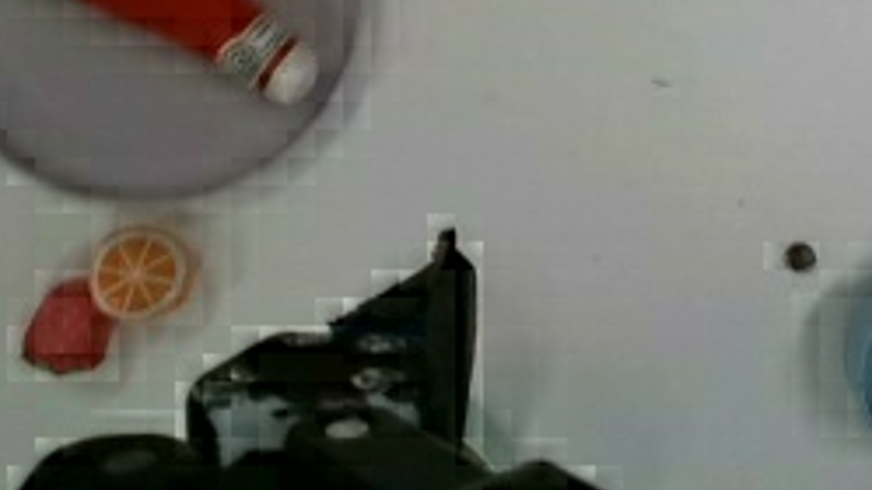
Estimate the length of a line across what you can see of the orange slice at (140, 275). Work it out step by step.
Real size ≈ 4.2 cm
Endpoints: (140, 232), (140, 316)
Apparent size = 316 − 232 = 84 px
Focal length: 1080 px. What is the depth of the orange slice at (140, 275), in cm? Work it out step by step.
Depth = focal length × real size ÷ apparent size = 1080 × 4.2 ÷ 84 = 54.0 cm
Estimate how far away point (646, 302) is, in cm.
60.4
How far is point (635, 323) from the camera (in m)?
0.604
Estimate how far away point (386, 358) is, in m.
0.119
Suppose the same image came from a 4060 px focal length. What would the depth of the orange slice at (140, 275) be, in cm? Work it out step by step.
Depth = focal length × real size ÷ apparent size = 4060 × 4.2 ÷ 84 = 203.0 cm
